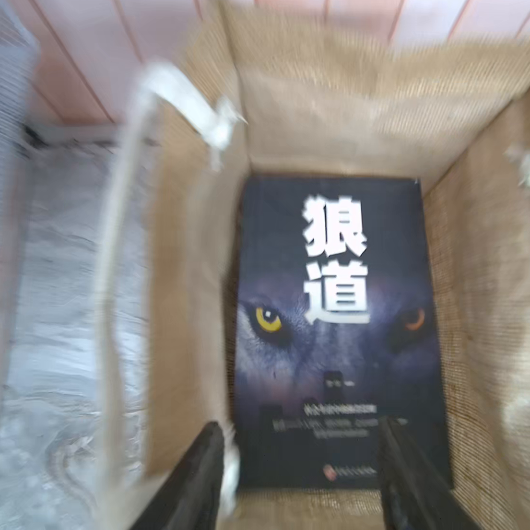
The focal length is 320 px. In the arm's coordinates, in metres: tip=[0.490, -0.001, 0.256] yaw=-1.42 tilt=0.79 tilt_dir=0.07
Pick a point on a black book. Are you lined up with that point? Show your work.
Black book: at (336, 327)
Where the gripper would land if lowered vertically: (285, 391)
Gap right in the picture ≈ 0.037 m
Gap up in the picture ≈ 0.041 m
Picture right, in the arm's axes = (cos(yaw), sin(yaw)) = (cos(-1.42), sin(-1.42)) = (0.150, -0.989)
Picture up, in the arm's axes = (-sin(yaw), cos(yaw)) = (0.989, 0.150)
Move = gap right × picture right + gap up × picture up = 0.037 × (0.150, -0.989) + 0.041 × (0.989, 0.150) = (0.046, -0.030) m
New position = tip + move = (0.490, -0.001) + (0.046, -0.030) = (0.536, -0.031) m
Length of the move = √(0.046² + (-0.030)²) = 0.055 m
Lined up (within 0.02 m)? 0.055 ≥ 0.02, so no
